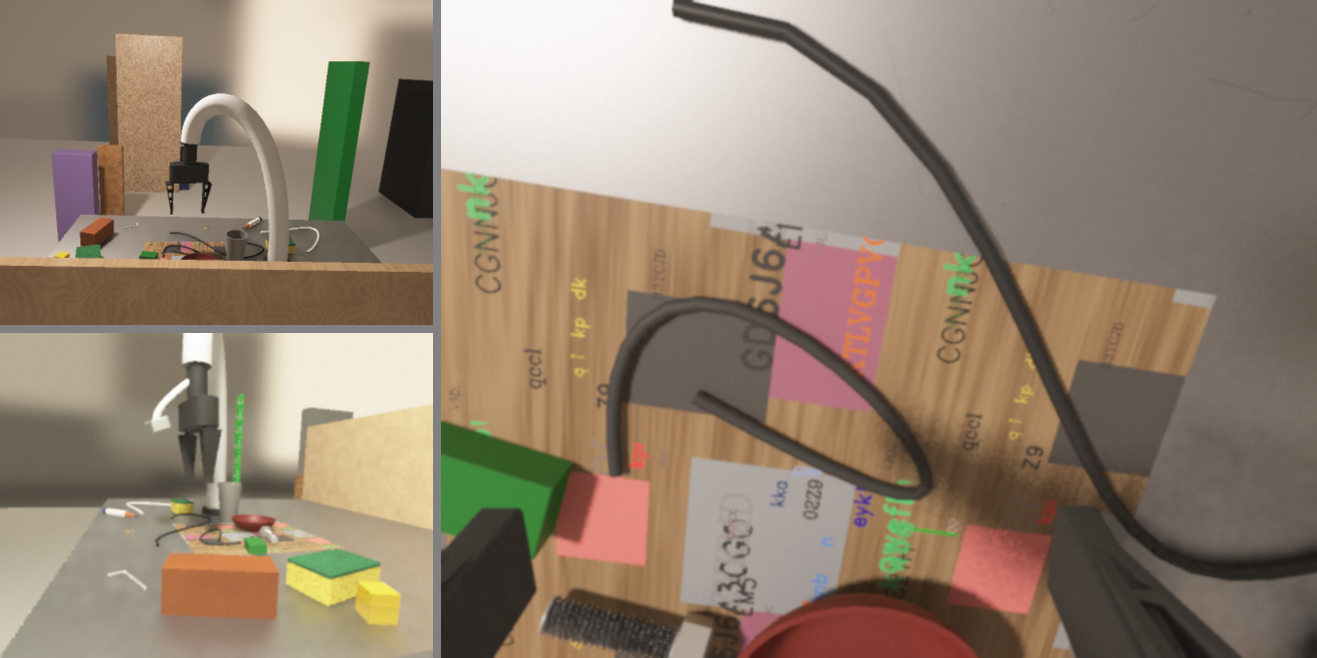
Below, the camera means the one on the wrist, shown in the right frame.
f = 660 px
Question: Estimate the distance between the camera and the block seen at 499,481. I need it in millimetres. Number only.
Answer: 240

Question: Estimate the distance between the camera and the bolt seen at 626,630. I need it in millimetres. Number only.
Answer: 272

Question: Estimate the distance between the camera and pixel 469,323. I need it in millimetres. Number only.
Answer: 238

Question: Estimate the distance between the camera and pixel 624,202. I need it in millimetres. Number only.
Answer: 223

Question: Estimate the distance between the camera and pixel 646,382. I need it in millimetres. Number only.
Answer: 248

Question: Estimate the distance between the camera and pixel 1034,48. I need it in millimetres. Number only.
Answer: 208

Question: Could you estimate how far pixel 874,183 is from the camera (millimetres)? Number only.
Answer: 222

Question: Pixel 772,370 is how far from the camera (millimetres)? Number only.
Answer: 246

